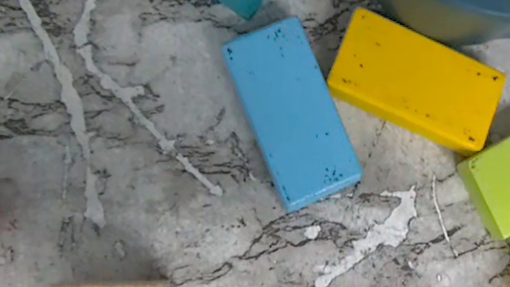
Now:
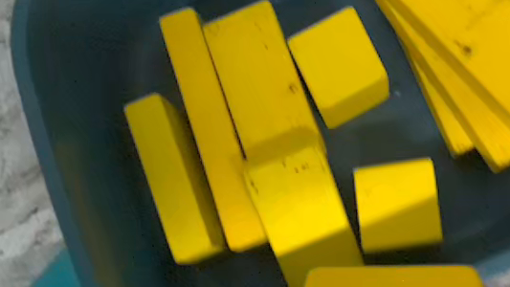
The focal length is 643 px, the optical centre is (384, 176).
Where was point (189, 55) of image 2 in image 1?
out of view
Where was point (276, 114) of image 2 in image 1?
out of view
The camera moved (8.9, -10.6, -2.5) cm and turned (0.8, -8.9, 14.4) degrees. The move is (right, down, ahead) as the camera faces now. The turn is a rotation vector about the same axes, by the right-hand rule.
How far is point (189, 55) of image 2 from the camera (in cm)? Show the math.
Same point in image 1: out of view, so can't triangulate
Estimated depth ≈ 23.9 cm
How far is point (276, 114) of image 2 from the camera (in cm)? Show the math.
Same point in image 1: out of view, so can't triangulate
Estimated depth ≈ 23.7 cm
